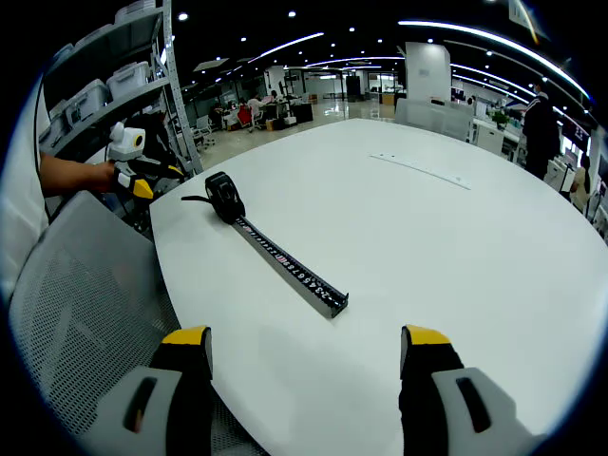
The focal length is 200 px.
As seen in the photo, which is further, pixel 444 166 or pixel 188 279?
pixel 444 166

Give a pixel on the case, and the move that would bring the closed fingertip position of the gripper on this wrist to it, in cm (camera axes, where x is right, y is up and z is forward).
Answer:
(220,188), offset (-15.3, 14.0, 19.1)

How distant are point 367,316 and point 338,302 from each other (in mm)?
36

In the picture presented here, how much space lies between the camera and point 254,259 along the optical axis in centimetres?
27.6

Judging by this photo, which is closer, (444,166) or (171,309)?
(171,309)

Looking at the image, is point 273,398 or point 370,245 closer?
point 273,398

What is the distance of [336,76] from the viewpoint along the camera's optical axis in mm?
4922

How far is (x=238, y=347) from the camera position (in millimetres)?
180

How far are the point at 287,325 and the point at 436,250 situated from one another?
0.22 m

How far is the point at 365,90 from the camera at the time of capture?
496.4cm

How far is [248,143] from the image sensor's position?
345.9cm

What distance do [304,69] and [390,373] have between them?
7.08 meters

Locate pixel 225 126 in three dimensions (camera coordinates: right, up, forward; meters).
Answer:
(-2.393, 3.128, 4.893)

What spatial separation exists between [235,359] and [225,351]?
16 mm

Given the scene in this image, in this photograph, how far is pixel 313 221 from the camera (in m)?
0.33

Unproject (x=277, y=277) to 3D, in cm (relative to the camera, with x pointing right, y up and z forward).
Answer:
(-3.8, -5.5, 24.8)

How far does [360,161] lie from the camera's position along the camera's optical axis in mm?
502

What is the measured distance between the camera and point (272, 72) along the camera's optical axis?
464.0 cm

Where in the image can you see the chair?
(85, 286)
